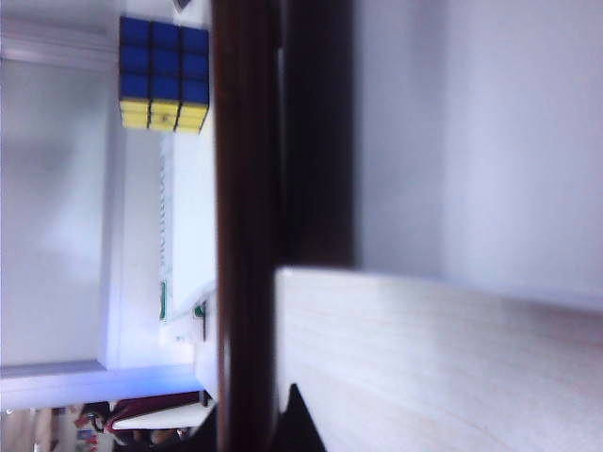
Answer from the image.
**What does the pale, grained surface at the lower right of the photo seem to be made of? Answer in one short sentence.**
It seems to be made of light wood or a wood-look laminate.

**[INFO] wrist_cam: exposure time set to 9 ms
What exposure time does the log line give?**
9 ms

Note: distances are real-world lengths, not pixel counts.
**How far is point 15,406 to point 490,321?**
31.1 in

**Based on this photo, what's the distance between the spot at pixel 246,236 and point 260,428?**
1.3 in

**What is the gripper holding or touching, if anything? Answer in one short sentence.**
It seems to be holding or touching a long, shiny dark brown bar.

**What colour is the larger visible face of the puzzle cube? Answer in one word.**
Blue

